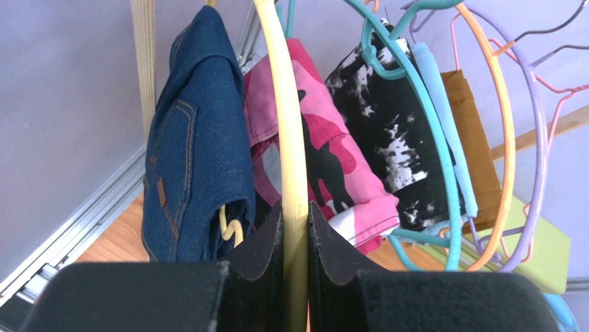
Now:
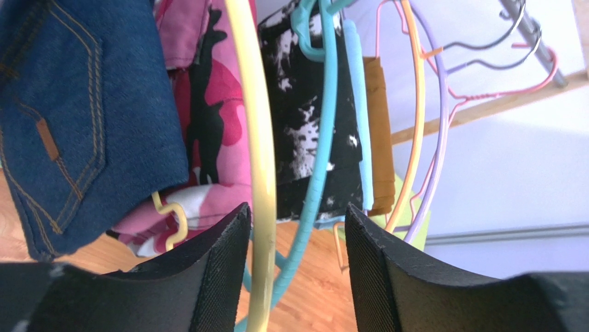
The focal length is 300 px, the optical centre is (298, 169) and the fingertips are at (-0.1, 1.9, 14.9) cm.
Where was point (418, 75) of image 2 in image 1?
[494, 73]
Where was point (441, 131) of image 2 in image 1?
[539, 129]
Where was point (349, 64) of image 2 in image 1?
[426, 81]
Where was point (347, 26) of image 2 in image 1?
[418, 48]
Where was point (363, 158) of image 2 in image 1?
[457, 164]
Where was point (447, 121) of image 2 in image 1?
[551, 117]
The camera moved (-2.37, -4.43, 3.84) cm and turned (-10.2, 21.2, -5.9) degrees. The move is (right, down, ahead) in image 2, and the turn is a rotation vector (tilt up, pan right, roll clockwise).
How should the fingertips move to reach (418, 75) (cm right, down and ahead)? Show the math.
Same point in image 1: (494, 73)
Lens distortion: small
Corrected for the turn = (494, 73) rotated by (10.2, -21.2, 5.9) degrees = (379, 44)
Disparity in x = 379 - 418 = -39 px
Pixels from centre = 379 - 298 = 81 px
Depth = (focal length * move right - pixels from centre * move ahead) / disparity = (300 * (-2.37) - 81 * 3.84) / (-39) = (-711 - 311.04) / (-39) = -1022.04 / (-39) = 26.2 cm
Right of the camera = (x - centre x) * depth / focal length = (418 - 298) * 26.2 / 300 = 10.5 cm
Down from the camera = (y - centre y) * depth / focal length = (75 - 169) * 26.2 / 300 = -8.2 cm
Offset = (right, down, depth) - fingertips = (10.5, -8.2, 26.2) - (-0.1, 1.9, 14.9) = (10.6, -10.1, 11.3) cm
Would closing now pinch that exact spot? no
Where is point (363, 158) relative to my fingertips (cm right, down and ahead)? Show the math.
Same point in image 1: (457, 164)
Lens distortion: small
Corrected for the turn = (457, 164) rotated by (10.2, -21.2, 5.9) degrees = (337, 122)
Disparity in y = 122 - 158 = -36 px
Pixels from centre = 122 - 169 = -47 px
Depth = (focal length * move down - pixels from centre * move ahead) / disparity = (300 * (-4.43) - (-47) * 3.84) / (-36) = (-1329 - (-180.48)) / (-36) = -1148.52 / (-36) = 31.9 cm
Right of the camera = (x - centre x) * depth / focal length = (363 - 298) * 31.9 / 300 = 6.9 cm
Down from the camera = (y - centre y) * depth / focal length = (158 - 169) * 31.9 / 300 = -1.2 cm
Offset = (right, down, depth) - fingertips = (6.9, -1.2, 31.9) - (-0.1, 1.9, 14.9) = (7.0, -3.1, 17.0) cm
Would closing now pinch that exact spot? no
